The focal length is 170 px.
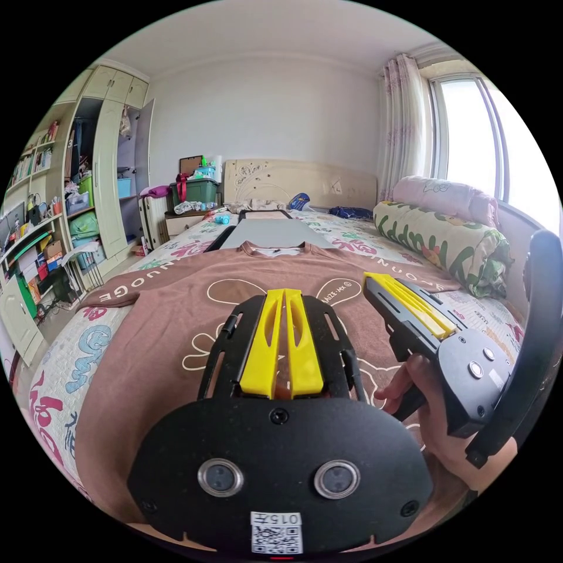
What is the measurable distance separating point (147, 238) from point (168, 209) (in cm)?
52.6

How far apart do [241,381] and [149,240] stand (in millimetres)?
2791

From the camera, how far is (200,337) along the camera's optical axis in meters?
0.266

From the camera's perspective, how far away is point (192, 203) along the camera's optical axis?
5.546ft

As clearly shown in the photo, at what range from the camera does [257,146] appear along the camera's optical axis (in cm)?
184.6

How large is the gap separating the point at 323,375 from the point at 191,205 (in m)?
2.218

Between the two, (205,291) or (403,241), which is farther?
(403,241)

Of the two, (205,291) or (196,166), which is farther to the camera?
(196,166)

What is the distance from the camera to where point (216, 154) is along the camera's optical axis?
6.011 feet

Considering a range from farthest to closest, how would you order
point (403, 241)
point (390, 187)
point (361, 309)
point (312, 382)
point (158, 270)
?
1. point (390, 187)
2. point (403, 241)
3. point (158, 270)
4. point (361, 309)
5. point (312, 382)

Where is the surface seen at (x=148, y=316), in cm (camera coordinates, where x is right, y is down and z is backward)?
(-30.2, 6.6, -29.2)

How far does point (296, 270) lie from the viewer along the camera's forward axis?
499 mm

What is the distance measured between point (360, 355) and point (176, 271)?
56.5 cm

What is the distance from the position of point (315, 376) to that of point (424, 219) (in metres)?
1.255

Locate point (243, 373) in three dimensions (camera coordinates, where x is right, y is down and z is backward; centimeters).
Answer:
(-1.9, 4.1, -7.0)

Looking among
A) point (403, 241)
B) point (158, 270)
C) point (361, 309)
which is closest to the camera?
point (361, 309)

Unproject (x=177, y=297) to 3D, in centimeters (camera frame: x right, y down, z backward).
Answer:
(-26.4, 2.6, -36.3)

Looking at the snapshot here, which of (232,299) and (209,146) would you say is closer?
(232,299)

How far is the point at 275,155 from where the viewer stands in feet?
6.309

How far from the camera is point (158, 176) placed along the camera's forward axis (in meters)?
1.781

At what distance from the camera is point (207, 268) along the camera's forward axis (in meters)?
0.491

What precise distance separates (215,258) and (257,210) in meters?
1.469

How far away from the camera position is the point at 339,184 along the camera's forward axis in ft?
6.887
